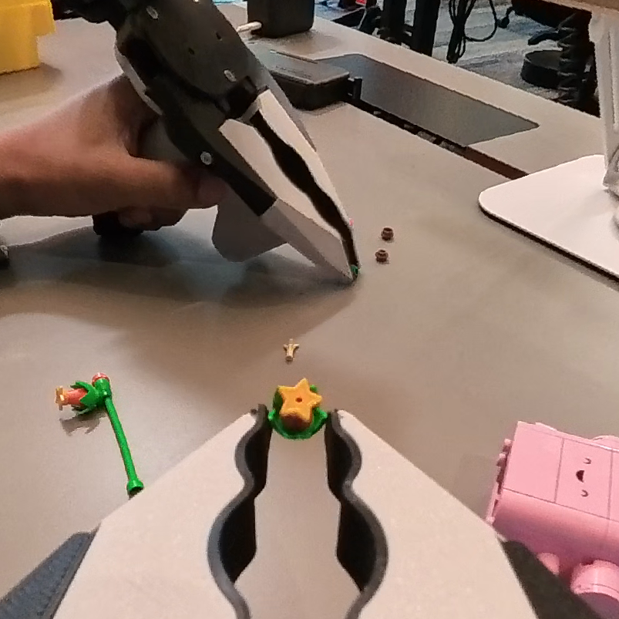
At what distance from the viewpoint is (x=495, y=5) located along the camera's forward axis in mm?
3923

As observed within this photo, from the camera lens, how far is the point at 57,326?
31.6 cm

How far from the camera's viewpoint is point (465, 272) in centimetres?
38.1

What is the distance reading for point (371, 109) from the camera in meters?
0.630

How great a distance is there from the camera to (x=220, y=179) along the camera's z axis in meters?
0.342

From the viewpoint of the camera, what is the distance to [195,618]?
2.84 inches

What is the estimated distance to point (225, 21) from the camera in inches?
14.14

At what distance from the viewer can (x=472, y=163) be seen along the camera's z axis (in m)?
0.522
